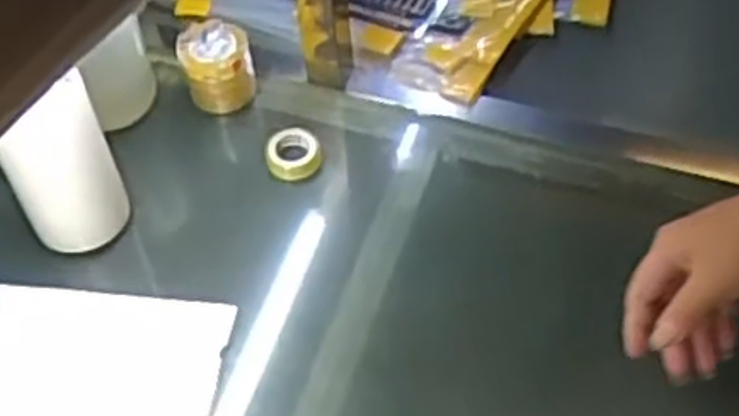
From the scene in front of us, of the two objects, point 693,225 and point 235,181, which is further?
point 235,181

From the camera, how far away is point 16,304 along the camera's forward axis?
0.72 meters

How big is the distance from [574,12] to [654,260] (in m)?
0.33

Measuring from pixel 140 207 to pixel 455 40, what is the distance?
28.9 centimetres

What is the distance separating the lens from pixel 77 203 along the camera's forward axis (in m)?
0.72

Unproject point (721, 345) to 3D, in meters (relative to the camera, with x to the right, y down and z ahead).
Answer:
(0.219, 0.086, 0.627)

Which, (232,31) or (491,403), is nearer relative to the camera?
(491,403)

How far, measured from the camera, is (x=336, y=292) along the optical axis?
0.71 m

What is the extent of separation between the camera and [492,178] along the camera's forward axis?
0.77 m

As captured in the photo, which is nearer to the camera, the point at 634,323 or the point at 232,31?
the point at 634,323

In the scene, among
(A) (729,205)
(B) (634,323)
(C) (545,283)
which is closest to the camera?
(A) (729,205)

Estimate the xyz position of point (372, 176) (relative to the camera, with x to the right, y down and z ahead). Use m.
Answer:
(0.002, -0.024, 0.776)

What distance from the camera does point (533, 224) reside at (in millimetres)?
747

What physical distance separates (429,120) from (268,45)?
163mm

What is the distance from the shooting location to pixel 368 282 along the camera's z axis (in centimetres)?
71.2

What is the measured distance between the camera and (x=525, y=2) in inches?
34.06

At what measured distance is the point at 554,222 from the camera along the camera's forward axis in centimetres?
74.7

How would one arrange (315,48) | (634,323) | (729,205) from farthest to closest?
(315,48) > (634,323) > (729,205)

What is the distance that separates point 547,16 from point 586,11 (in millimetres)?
35

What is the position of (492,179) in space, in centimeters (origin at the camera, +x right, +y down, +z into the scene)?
(9.3, -2.1, 76.7)

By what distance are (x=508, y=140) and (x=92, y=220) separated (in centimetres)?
30.8

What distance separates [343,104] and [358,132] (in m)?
0.03

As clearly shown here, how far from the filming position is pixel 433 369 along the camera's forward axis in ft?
2.18
